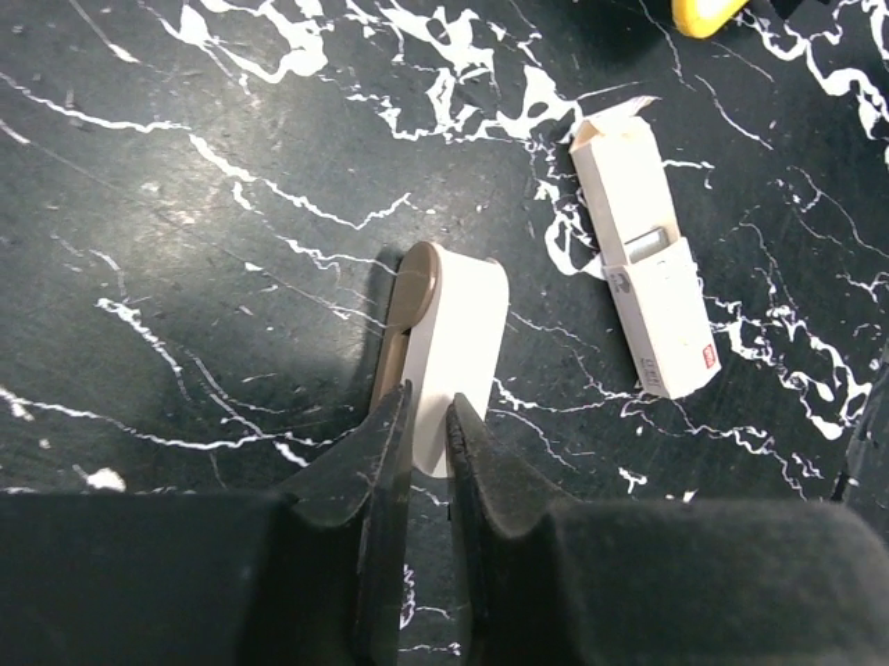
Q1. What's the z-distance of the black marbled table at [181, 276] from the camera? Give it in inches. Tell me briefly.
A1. Somewhere near 5.9 in.

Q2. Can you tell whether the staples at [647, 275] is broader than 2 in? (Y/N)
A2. N.

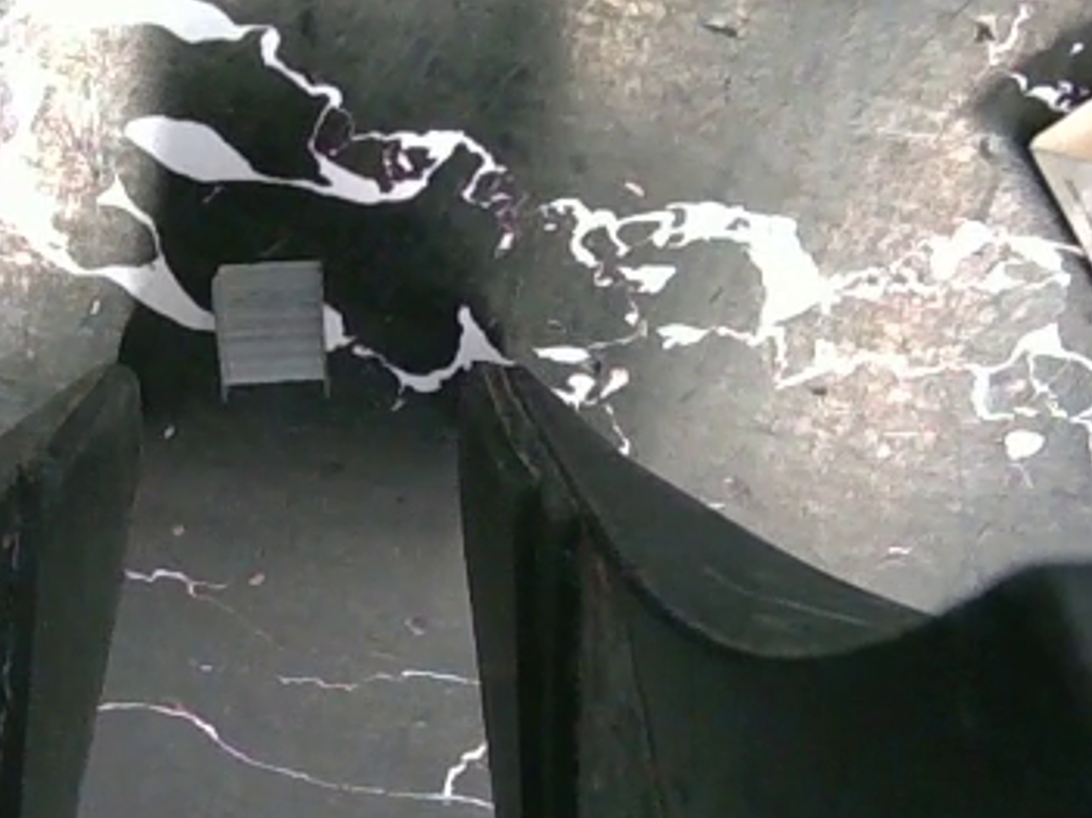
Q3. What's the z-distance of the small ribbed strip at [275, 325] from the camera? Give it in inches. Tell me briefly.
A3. Somewhere near 5.9 in.

